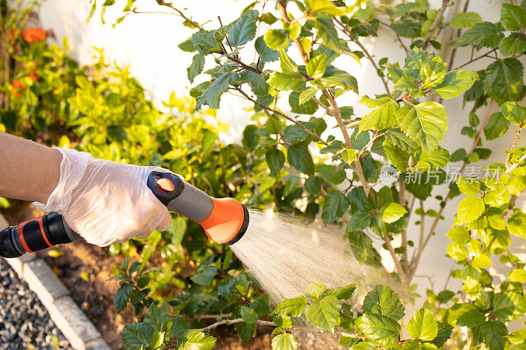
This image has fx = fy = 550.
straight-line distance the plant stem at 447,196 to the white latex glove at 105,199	17 inches
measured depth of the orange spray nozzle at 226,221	20 inches
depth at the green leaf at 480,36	22 inches
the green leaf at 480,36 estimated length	2 inches
